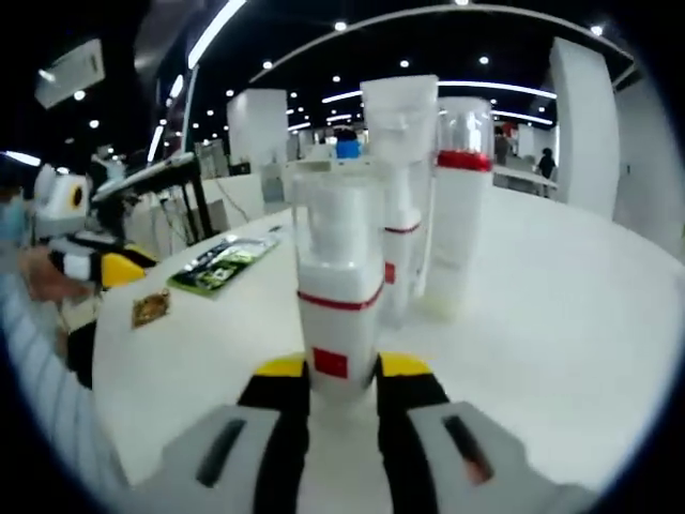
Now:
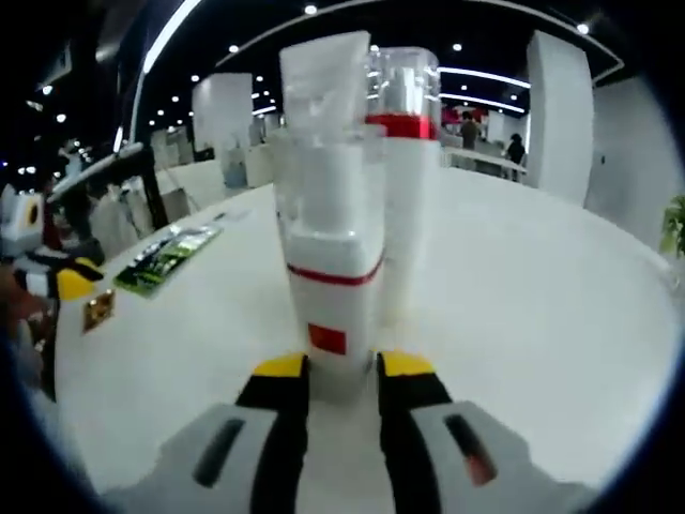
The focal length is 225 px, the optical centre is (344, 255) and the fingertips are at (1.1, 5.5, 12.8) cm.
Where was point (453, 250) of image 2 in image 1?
[495, 262]
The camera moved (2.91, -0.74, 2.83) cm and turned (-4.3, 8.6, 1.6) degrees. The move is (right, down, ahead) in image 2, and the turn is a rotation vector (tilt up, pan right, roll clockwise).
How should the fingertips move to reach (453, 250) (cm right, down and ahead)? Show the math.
Same point in image 1: (495, 262)
Lens distortion: too large to triangulate
Estimated depth ≈ 23.8 cm
Right of the camera ≈ 12.6 cm
Down from the camera ≈ -0.6 cm
From the fingertips = (right, down, depth) − fingertips = (12.6, -0.6, 23.8) − (1.1, 5.5, 12.8) = (11.5, -6.1, 11.0) cm
Between the fingers? no
